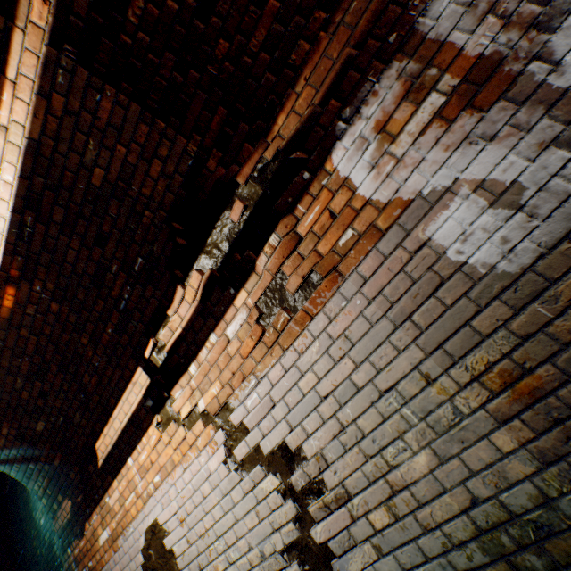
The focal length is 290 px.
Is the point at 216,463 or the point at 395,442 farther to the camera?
the point at 216,463

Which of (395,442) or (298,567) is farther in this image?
(298,567)

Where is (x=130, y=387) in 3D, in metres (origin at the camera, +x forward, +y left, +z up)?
(2.81, 1.52, -1.01)

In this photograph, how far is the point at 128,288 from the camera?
252 centimetres

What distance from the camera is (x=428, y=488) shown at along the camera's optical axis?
1.35 m

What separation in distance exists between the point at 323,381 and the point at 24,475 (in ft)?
16.1

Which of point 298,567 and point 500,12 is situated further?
point 298,567

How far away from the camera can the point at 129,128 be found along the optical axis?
203 cm

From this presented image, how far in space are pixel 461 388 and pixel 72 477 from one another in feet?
15.2

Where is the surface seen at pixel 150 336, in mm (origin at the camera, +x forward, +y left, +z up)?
(2547, 1206, -458)

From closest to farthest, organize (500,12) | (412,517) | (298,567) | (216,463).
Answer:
(500,12)
(412,517)
(298,567)
(216,463)

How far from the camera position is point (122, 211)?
2.28 metres

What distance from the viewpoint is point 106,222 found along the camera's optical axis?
234 cm

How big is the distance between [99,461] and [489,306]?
4107mm

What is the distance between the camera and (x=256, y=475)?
1.96 meters

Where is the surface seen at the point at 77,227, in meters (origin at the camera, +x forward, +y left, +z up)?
(2.38, 1.73, 0.48)

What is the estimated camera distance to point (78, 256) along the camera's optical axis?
2490mm

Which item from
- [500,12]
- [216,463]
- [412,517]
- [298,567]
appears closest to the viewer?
[500,12]

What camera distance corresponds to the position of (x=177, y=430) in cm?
244

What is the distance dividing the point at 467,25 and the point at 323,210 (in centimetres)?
100

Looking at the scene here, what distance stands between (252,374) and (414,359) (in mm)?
1084

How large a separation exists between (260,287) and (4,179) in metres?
2.15

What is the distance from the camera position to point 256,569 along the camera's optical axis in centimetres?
197
